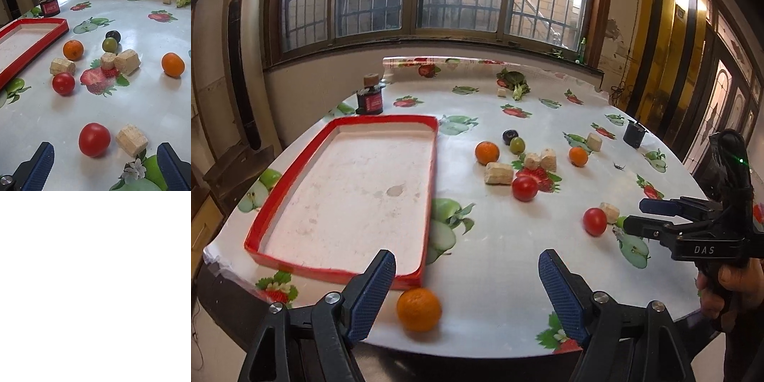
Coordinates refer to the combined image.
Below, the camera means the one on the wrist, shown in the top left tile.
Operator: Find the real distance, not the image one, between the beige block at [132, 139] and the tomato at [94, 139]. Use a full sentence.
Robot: Taking depth into account, the beige block at [132, 139] and the tomato at [94, 139] are 36 mm apart.
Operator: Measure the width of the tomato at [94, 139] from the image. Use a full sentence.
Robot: From the image, the width of the tomato at [94, 139] is estimated at 30 mm.
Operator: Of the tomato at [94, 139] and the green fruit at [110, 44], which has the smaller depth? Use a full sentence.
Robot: Of the tomato at [94, 139] and the green fruit at [110, 44], the lower depth value goes to the tomato.
